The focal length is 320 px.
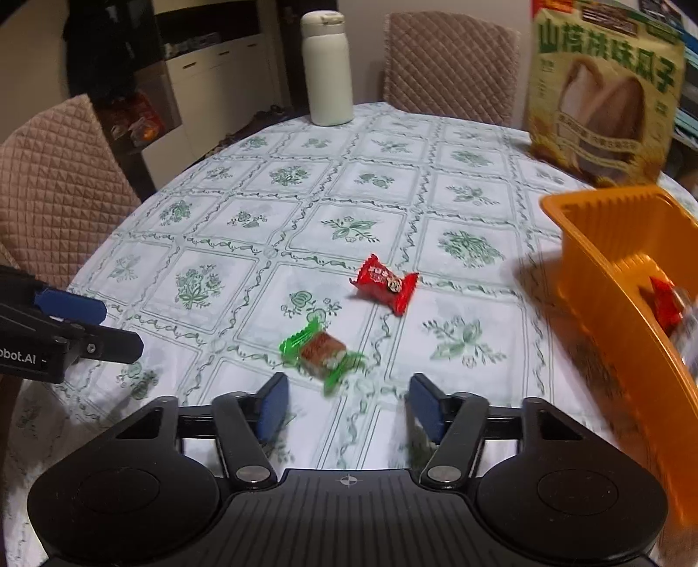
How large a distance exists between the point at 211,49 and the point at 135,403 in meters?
2.569

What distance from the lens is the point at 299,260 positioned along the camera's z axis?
0.249 metres

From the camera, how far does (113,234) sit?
315 millimetres

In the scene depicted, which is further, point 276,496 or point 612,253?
point 612,253

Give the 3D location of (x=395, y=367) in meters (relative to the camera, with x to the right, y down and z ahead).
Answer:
(0.027, 0.038, 0.185)

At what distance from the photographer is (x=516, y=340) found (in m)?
0.187

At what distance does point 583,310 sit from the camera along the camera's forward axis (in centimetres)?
18.2

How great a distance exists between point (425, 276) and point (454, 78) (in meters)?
0.958

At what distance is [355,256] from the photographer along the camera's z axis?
246mm

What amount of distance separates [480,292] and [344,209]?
0.145 metres

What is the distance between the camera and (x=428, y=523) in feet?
0.145

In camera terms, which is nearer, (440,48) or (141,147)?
(440,48)

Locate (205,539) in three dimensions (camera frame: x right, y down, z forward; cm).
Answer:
(-2.3, 3.8, 3.8)

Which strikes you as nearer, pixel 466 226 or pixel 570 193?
pixel 570 193

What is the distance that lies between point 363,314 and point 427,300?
0.045 m

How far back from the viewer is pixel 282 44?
90.22 inches

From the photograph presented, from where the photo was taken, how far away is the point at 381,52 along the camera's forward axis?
989 millimetres

